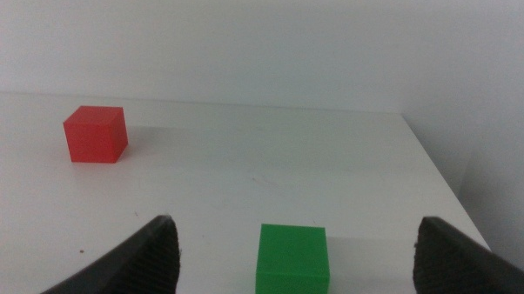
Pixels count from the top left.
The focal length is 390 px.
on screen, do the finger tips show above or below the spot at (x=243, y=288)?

In the 2D image, the finger tips are above the spot at (x=243, y=288).

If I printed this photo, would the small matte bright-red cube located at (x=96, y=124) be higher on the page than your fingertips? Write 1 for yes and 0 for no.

1.

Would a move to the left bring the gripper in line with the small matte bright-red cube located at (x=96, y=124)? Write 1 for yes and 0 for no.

1

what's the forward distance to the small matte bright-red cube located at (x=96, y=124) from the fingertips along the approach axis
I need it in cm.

Along where the gripper points, the separation between its tips and the small matte bright-red cube located at (x=96, y=124) is 31.7 centimetres.

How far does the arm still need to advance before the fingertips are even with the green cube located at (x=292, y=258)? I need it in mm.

The forward distance from the fingertips along the gripper's axis to the green cube located at (x=292, y=258) is 132 millimetres.

